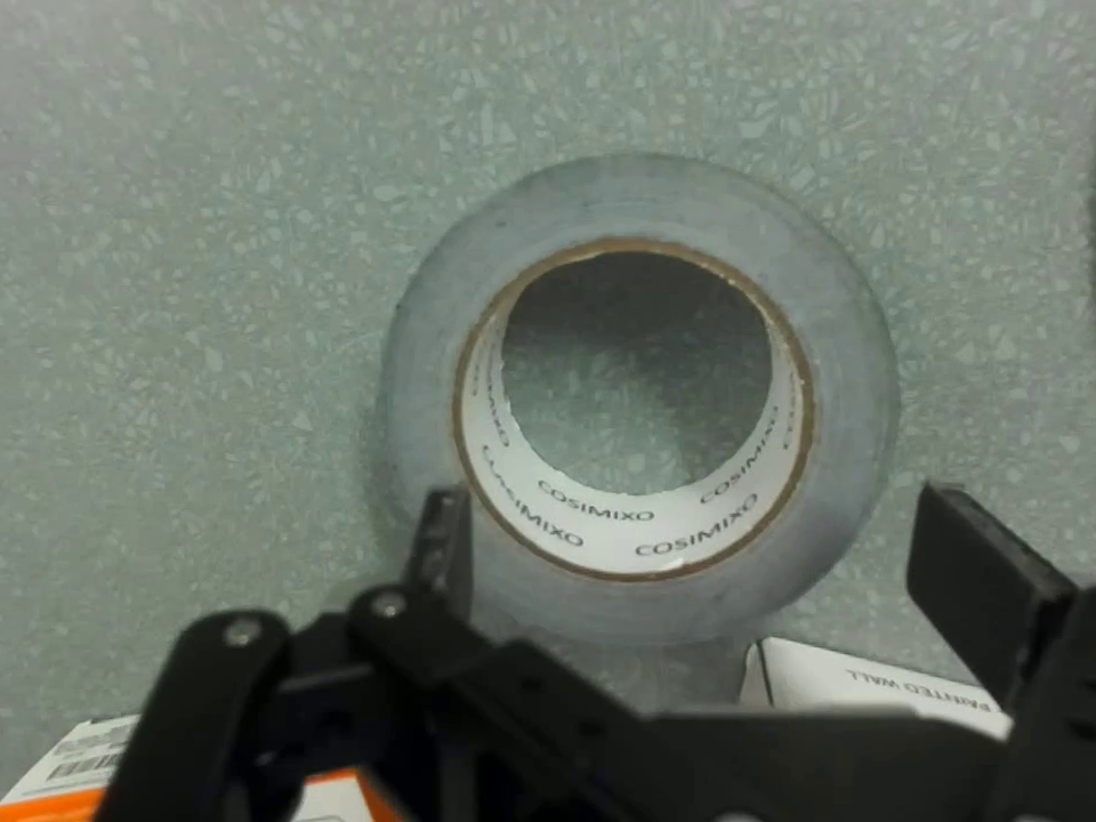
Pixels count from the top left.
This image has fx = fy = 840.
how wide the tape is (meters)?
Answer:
0.116 metres
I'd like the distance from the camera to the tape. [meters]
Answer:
0.201 metres
